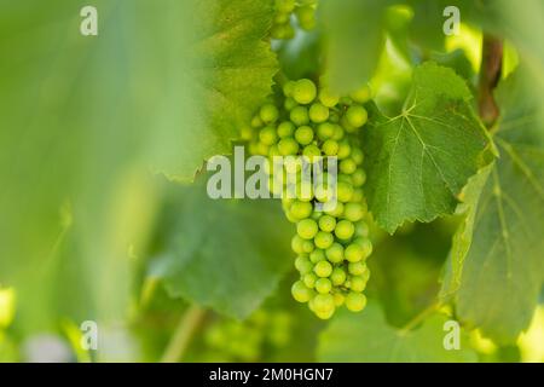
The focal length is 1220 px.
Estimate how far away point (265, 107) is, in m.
0.67
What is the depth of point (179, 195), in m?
0.89
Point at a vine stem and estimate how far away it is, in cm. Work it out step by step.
Position in the image: (490, 78)
Opposite edges: (487, 126), (491, 35)
Apparent size = √((491 − 487)² + (126 − 35)²) = 91 px
Real size ≈ 5.7 cm
Depth = focal length × real size ÷ apparent size = 1220 × 5.7 ÷ 91 = 76.4 cm
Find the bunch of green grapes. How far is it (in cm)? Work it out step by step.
Position in the image: (317, 224)
Opposite edges: (305, 79), (339, 306)
Apparent size = √((339 − 305)² + (306 − 79)²) = 230 px
Real size ≈ 12.4 cm
Depth = focal length × real size ÷ apparent size = 1220 × 12.4 ÷ 230 = 65.8 cm
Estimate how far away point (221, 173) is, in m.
0.77
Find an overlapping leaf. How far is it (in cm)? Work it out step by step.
Position in the image: (423, 150)
Opposite edges: (389, 231), (455, 74)
Apparent size = √((455 − 389)² + (231 − 74)²) = 170 px
Real size ≈ 9.4 cm
Depth = focal length × real size ÷ apparent size = 1220 × 9.4 ÷ 170 = 67.5 cm
